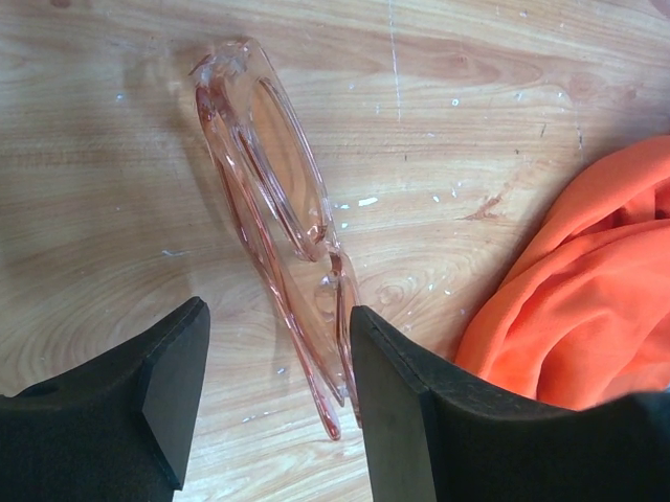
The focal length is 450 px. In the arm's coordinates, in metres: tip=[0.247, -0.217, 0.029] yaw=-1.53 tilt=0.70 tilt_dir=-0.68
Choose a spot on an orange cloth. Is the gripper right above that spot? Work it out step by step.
Orange cloth: at (586, 328)
Where the gripper would land: (249, 286)
Offset right in the image ≈ 0.166 m
Offset up in the image ≈ -0.041 m
Image right, in the arm's axes = (cos(yaw), sin(yaw)) = (cos(-1.53), sin(-1.53)) = (0.041, -0.999)
Image up, in the arm's axes = (-sin(yaw), cos(yaw)) = (0.999, 0.041)
Move = offset right × image right + offset up × image up = 0.166 × (0.041, -0.999) + (-0.041) × (0.999, 0.041) = (-0.034, -0.168) m
Target = tip + move = (0.247, -0.217) + (-0.034, -0.168) = (0.213, -0.385) m
Distance to move = √((-0.034)² + (-0.168)²) = 0.171 m
Lined up (within 0.02 m)? 0.171 ≥ 0.02, so no
